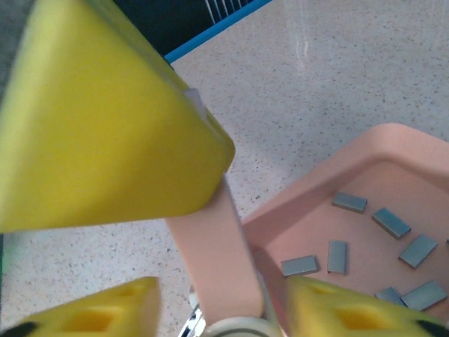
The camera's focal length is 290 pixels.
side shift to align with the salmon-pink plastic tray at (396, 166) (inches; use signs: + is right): 6
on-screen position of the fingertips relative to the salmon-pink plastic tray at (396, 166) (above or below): below
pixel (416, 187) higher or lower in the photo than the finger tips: higher
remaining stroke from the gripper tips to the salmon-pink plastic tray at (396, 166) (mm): 177
